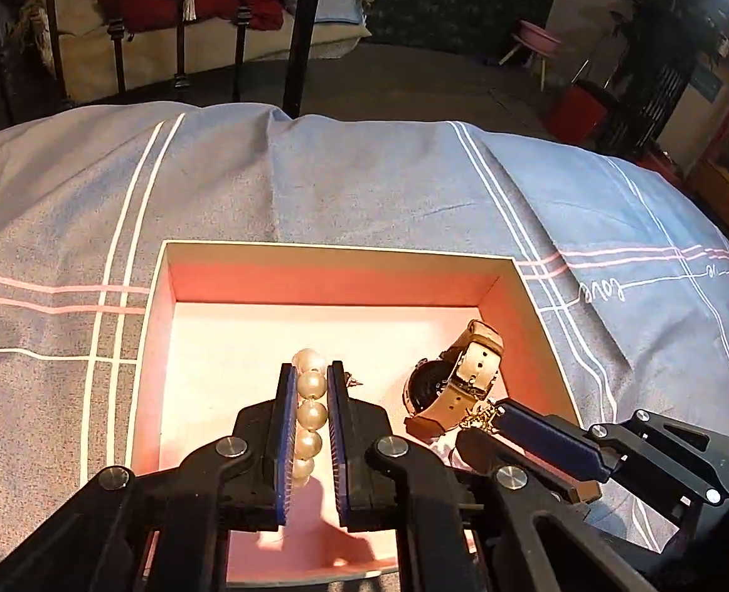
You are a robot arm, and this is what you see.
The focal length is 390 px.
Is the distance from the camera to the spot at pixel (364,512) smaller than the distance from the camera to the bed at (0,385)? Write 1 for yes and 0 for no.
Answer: 1
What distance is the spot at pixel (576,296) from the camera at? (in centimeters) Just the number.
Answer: 28.0
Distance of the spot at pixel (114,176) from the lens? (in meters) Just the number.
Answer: 0.220
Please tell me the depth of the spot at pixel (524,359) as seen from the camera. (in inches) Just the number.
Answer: 8.1
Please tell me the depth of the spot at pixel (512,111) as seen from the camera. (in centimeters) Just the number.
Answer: 183.7
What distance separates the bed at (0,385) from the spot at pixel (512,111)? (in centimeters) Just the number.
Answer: 224.8
